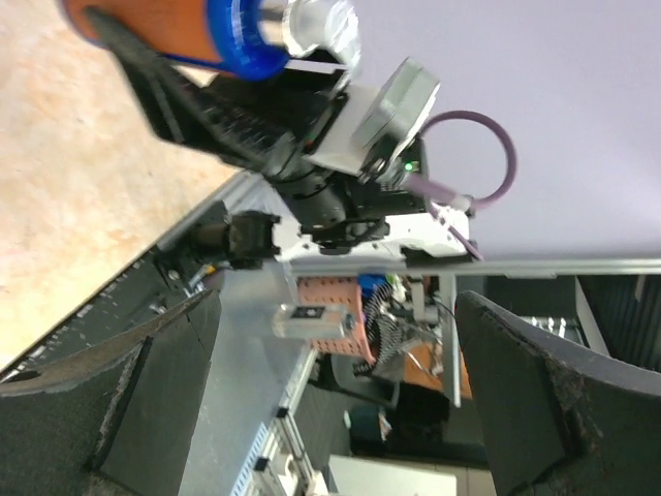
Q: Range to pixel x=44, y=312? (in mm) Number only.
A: 415
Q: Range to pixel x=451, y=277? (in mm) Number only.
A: 1062
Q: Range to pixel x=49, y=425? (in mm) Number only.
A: 63
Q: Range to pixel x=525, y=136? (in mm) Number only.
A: 744
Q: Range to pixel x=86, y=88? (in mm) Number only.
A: 467
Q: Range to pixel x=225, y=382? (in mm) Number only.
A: 721
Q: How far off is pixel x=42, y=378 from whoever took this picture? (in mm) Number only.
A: 71
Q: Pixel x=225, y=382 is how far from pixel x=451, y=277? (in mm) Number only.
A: 630
